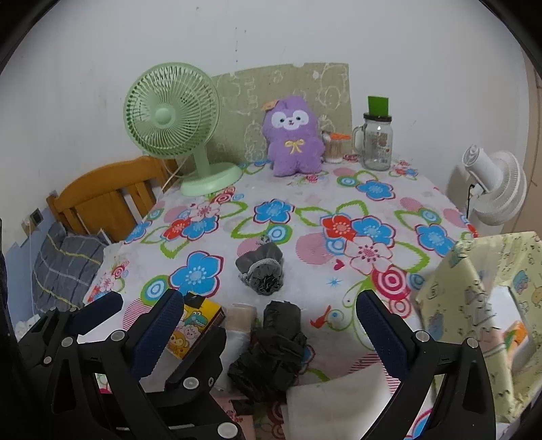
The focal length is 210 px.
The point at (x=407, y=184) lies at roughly 0.39m from the camera.
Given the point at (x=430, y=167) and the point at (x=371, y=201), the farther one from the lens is the point at (x=430, y=167).
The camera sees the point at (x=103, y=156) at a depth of 0.58m.
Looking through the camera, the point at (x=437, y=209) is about 0.31m away.
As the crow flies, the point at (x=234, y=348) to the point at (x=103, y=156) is 0.84m.
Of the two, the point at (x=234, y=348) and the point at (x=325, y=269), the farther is the point at (x=325, y=269).
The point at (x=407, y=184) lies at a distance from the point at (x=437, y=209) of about 0.11m.
